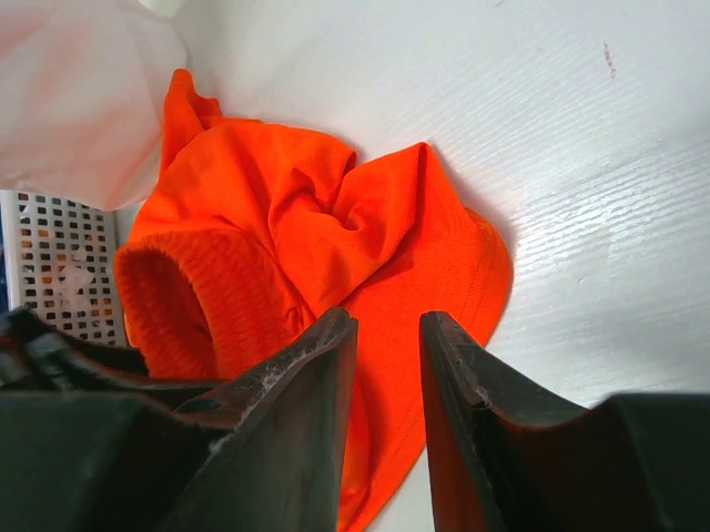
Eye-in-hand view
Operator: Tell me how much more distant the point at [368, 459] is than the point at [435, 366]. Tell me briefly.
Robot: 17.4 cm.
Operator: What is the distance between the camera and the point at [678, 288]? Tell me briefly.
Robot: About 18.8 cm from the camera.
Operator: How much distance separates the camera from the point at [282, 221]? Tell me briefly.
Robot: The depth is 30.1 cm.
